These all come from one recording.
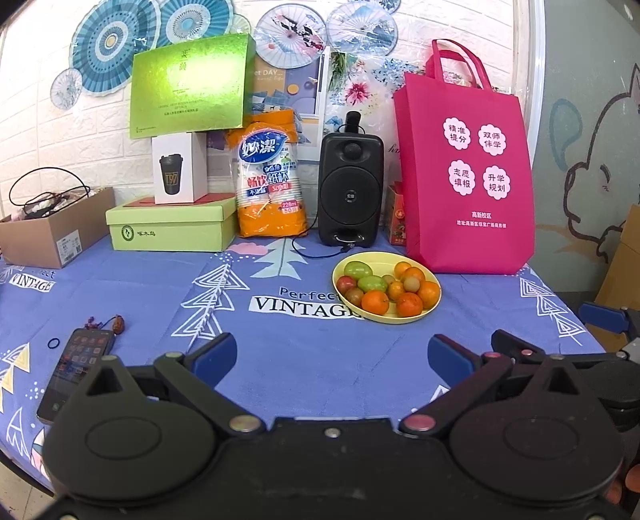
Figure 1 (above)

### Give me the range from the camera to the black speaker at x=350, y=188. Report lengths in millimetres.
575 mm, roughly.

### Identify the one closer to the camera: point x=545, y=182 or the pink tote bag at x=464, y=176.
It's the pink tote bag at x=464, y=176.

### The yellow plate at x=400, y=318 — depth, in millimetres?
About 419 mm.

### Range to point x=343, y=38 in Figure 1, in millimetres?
534 mm.

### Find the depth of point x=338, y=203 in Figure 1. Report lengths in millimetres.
It's about 587 mm away.

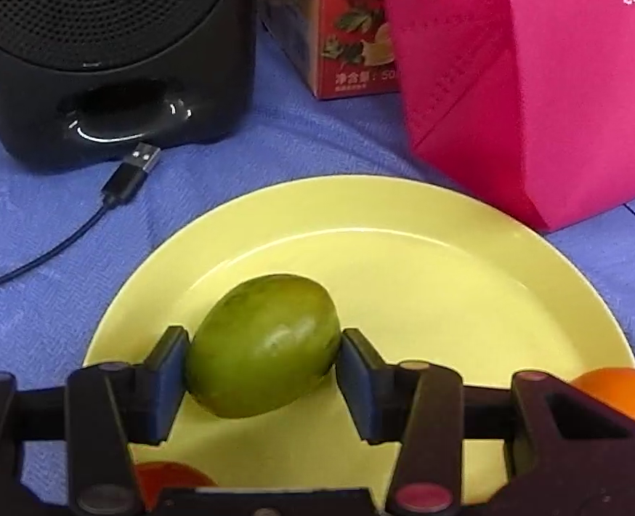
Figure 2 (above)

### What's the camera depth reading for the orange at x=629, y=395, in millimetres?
Roughly 141 mm.

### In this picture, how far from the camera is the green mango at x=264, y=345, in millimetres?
Looks like 136 mm.

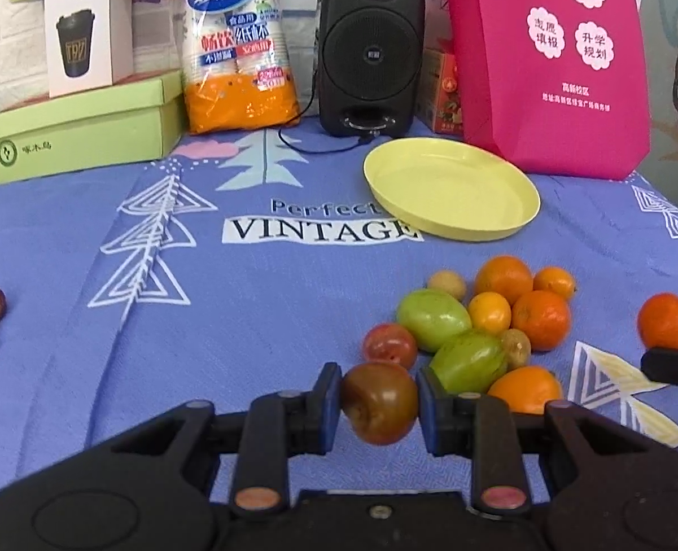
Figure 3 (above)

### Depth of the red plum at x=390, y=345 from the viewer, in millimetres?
It's about 235 mm away.

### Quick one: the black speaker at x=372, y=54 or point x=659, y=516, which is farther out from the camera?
the black speaker at x=372, y=54

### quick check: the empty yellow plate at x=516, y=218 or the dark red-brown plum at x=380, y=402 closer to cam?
It looks like the dark red-brown plum is nearer.

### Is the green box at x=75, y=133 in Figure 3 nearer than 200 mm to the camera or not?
No

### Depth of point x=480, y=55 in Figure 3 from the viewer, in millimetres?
Depth: 423 mm.

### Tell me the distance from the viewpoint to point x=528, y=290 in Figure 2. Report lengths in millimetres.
Approximately 199 mm.

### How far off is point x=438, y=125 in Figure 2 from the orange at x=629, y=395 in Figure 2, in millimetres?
126 mm or so.

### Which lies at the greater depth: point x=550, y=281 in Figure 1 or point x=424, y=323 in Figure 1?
Point x=550, y=281 in Figure 1 is farther.

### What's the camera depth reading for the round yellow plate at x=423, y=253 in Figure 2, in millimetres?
About 209 mm from the camera.

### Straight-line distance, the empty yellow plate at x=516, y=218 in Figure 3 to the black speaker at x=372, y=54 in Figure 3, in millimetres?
roughly 263 mm

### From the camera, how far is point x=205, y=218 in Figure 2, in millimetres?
About 188 mm from the camera.

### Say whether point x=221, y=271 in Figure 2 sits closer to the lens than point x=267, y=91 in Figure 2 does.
Yes

